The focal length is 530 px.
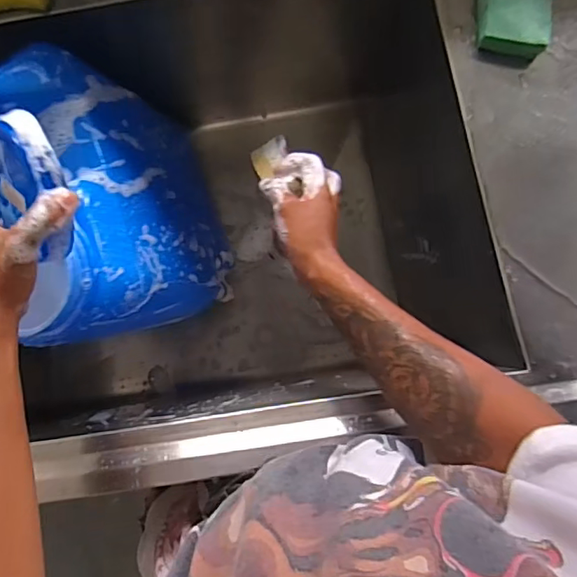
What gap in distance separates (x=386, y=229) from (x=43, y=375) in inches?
25.23

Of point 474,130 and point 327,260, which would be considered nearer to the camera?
point 327,260

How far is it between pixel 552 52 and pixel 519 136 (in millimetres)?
103

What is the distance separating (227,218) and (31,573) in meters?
0.689

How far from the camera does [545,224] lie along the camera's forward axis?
22.70 inches

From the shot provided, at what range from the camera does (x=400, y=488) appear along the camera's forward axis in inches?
13.69

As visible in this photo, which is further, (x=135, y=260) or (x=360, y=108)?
(x=360, y=108)

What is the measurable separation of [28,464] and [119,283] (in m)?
0.196

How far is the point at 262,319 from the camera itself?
36.99 inches

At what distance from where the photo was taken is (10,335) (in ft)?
1.264

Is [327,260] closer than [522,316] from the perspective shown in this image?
Yes

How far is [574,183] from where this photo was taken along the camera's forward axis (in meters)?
0.583

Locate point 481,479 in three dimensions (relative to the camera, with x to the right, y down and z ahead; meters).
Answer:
(0.117, 0.117, 0.361)

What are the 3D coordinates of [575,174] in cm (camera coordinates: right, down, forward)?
(29.1, -12.0, 58.5)

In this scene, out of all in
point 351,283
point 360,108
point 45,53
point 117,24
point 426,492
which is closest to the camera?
point 426,492

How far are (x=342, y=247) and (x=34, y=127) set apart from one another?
2.001ft

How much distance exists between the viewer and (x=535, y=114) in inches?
22.71

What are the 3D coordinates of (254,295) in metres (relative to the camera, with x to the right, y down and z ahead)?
(-0.064, 0.010, 0.932)

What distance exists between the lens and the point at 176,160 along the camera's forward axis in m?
0.734

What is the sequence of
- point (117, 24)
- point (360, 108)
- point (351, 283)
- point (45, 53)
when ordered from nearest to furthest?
point (351, 283) → point (45, 53) → point (117, 24) → point (360, 108)

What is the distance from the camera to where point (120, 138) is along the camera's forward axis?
582 millimetres

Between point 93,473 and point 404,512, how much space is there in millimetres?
447

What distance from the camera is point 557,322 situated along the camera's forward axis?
22.02 inches
